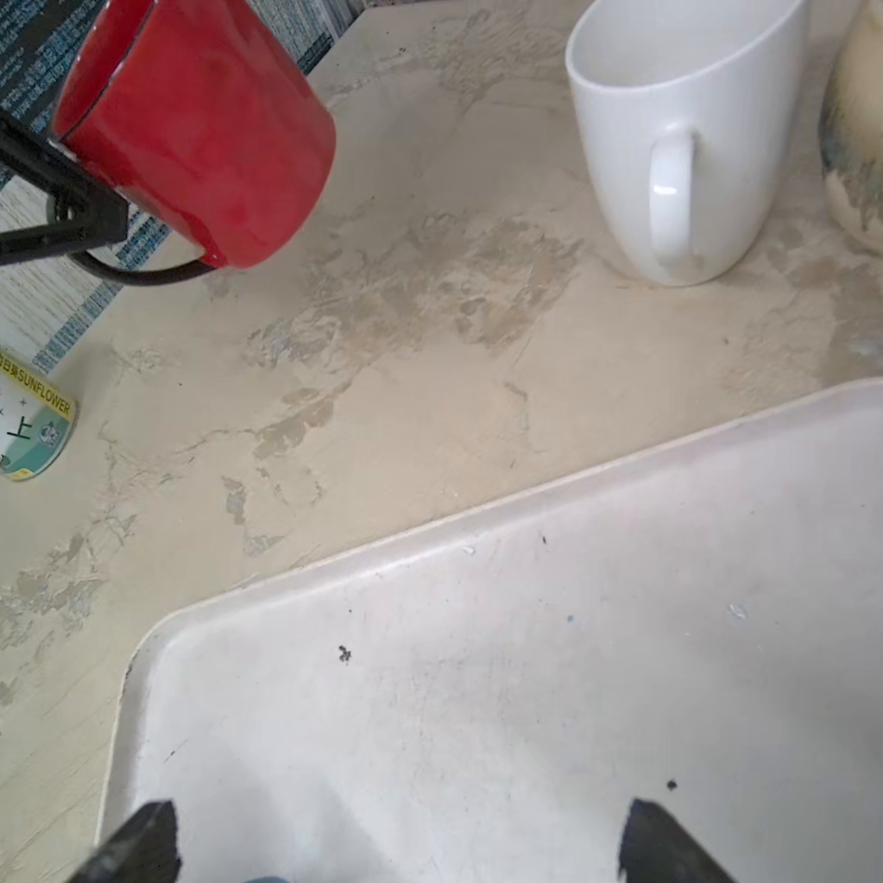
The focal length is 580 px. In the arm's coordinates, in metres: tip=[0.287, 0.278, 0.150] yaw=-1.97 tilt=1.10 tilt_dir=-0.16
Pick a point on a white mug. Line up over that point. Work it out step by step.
White mug: at (688, 196)
Going straight down, the gripper lands at: (561, 881)
Error right in the picture ≈ 0.090 m
Error up in the picture ≈ 0.181 m
Picture right, in the arm's axes = (cos(yaw), sin(yaw)) = (cos(-1.97), sin(-1.97)) = (-0.389, -0.921)
Picture up, in the arm's axes = (-sin(yaw), cos(yaw)) = (0.921, -0.389)
Move = error right × picture right + error up × picture up = 0.090 × (-0.389, -0.921) + 0.181 × (0.921, -0.389) = (0.132, -0.153) m
Target = tip + move = (0.287, 0.278) + (0.132, -0.153) = (0.419, 0.125) m
Length of the move = √(0.132² + (-0.153)²) = 0.202 m
Lined up already (within 0.02 m)? 0.202 ≥ 0.02, so no
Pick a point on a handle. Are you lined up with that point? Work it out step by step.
Handle: at (677, 145)
Going straight down, the gripper lands at: (561, 881)
Error right in the picture ≈ 0.090 m
Error up in the picture ≈ 0.196 m
Picture right, in the arm's axes = (cos(yaw), sin(yaw)) = (cos(-1.97), sin(-1.97)) = (-0.389, -0.921)
Picture up, in the arm's axes = (-sin(yaw), cos(yaw)) = (0.921, -0.389)
Move = error right × picture right + error up × picture up = 0.090 × (-0.389, -0.921) + 0.196 × (0.921, -0.389) = (0.146, -0.159) m
Target = tip + move = (0.287, 0.278) + (0.146, -0.159) = (0.433, 0.119) m
Length of the move = √(0.146² + (-0.159)²) = 0.216 m
Lined up (within 0.02 m)? 0.216 ≥ 0.02, so no
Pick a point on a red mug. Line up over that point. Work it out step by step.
Red mug: at (193, 116)
Going straight down, the gripper lands at: (561, 881)
Error right in the picture ≈ -0.063 m
Error up in the picture ≈ 0.217 m
Picture right, in the arm's axes = (cos(yaw), sin(yaw)) = (cos(-1.97), sin(-1.97)) = (-0.389, -0.921)
Picture up, in the arm's axes = (-sin(yaw), cos(yaw)) = (0.921, -0.389)
Move = error right × picture right + error up × picture up = -0.063 × (-0.389, -0.921) + 0.217 × (0.921, -0.389) = (0.224, -0.026) m
Target = tip + move = (0.287, 0.278) + (0.224, -0.026) = (0.511, 0.252) m
Length of the move = √(0.224² + (-0.026)²) = 0.226 m
Lined up already (within 0.02 m)? 0.226 ≥ 0.02, so no
